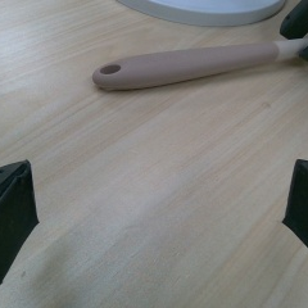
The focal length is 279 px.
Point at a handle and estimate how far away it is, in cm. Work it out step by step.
Location: (189, 63)
Edges: (185, 50), (188, 78)
Apparent span = √((188 - 185)² + (78 - 50)²) = 28 px
True span ≈ 1.9 cm
Depth = focal length · true span / apparent span = 279 · 1.9 / 28 = 18.9 cm
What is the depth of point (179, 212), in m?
0.136
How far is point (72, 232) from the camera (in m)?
0.126
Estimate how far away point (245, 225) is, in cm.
13.6
